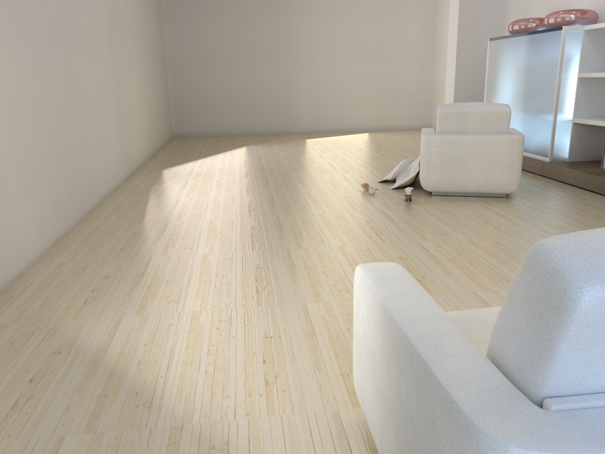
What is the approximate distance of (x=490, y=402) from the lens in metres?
0.87

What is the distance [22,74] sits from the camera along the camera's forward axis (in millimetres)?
3323

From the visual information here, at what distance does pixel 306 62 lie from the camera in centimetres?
1058

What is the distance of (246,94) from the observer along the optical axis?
10610 millimetres

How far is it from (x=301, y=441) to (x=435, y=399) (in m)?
0.81

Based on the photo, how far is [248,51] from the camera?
1039cm

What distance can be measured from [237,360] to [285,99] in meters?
9.15

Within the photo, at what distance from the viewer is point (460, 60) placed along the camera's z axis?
312 inches

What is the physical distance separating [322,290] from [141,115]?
5429mm

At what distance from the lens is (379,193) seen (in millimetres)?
5129

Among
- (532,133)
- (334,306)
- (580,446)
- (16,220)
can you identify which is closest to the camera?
(580,446)

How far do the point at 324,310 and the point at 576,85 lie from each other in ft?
14.7

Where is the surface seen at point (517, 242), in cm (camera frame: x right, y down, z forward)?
(146, 10, 356)

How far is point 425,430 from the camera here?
102cm

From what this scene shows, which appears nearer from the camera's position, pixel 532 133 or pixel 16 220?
pixel 16 220

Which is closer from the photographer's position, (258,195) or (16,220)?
(16,220)

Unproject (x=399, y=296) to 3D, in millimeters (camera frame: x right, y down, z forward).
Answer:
(241, 172, 1300)

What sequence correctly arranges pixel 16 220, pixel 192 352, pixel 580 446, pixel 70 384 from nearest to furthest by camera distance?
pixel 580 446
pixel 70 384
pixel 192 352
pixel 16 220

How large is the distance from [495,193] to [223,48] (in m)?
7.20

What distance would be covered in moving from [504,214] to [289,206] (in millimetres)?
1810

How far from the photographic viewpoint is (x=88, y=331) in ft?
7.88

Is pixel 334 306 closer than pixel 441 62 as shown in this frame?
Yes

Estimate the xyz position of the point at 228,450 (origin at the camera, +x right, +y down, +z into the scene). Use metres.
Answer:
(-0.23, 0.69, 1.61)
